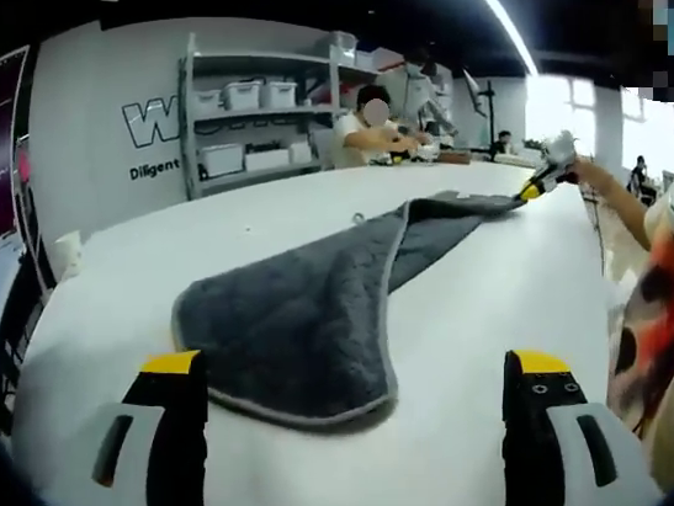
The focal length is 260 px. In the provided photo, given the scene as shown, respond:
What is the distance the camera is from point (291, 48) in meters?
2.40

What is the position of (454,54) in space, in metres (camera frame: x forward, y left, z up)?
(3.641, -2.243, 3.893)

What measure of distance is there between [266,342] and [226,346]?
0.125ft

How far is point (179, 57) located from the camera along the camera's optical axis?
5.529 ft

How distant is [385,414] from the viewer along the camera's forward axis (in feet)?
0.48

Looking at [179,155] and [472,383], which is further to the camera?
[179,155]

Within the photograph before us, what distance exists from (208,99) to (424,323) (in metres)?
2.37

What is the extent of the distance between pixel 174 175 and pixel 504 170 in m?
2.76

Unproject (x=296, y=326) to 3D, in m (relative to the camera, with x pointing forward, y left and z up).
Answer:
(0.209, 0.034, -0.061)

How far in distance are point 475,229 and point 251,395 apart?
1.441 ft

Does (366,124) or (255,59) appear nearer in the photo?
(366,124)

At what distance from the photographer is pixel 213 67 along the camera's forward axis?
1778mm

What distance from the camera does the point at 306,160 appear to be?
105.06 inches

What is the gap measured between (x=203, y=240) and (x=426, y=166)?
1220 millimetres

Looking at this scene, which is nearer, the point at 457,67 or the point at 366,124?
the point at 366,124

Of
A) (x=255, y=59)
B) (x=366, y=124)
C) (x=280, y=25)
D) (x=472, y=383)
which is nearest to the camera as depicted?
(x=472, y=383)

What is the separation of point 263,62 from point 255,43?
569 millimetres

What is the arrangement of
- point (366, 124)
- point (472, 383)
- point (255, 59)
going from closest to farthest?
point (472, 383)
point (366, 124)
point (255, 59)

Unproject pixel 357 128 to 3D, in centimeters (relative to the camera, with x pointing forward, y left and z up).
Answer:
(153.2, -12.6, 79.3)

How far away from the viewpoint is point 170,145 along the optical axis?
6.597 feet

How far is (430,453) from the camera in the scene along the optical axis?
0.11m

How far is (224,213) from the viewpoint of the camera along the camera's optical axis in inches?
26.14

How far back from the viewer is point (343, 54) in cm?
234.1
